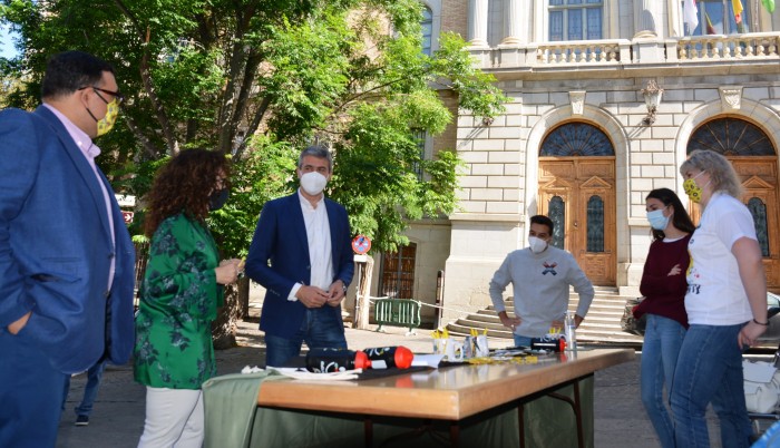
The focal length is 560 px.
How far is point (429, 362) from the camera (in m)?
2.570
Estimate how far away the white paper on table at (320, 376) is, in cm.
210.0
